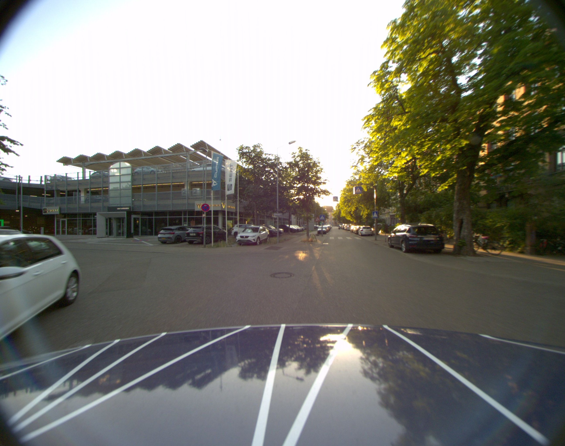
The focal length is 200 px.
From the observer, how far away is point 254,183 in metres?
20.3

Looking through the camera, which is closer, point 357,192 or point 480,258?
point 480,258

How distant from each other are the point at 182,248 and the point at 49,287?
12.3 metres

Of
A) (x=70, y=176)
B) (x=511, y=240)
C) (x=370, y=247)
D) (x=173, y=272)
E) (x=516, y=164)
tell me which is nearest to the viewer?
(x=173, y=272)

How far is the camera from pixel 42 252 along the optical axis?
3549mm

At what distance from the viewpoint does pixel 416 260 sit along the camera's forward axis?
31.8 ft

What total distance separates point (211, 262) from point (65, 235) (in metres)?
33.2

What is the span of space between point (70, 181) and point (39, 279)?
114ft

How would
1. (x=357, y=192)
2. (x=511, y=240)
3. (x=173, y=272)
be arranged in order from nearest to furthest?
(x=173, y=272) < (x=511, y=240) < (x=357, y=192)

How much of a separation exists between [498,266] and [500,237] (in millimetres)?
5321

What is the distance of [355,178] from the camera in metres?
37.3

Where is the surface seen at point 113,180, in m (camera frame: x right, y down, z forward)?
(-20.92, -5.50, 24.41)

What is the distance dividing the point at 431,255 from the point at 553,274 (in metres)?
4.28

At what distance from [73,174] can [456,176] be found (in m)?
40.8

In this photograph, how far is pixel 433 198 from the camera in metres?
20.9

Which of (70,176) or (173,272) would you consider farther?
(70,176)

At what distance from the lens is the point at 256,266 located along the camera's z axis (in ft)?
26.4

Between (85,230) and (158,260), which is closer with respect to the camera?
(158,260)

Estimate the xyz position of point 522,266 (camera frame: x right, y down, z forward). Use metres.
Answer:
(9.52, 1.65, 7.90)

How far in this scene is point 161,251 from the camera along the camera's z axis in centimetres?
1331

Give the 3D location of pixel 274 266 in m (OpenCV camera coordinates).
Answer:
(-0.35, 1.68, 8.00)

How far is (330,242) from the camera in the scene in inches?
760

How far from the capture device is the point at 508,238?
415 inches
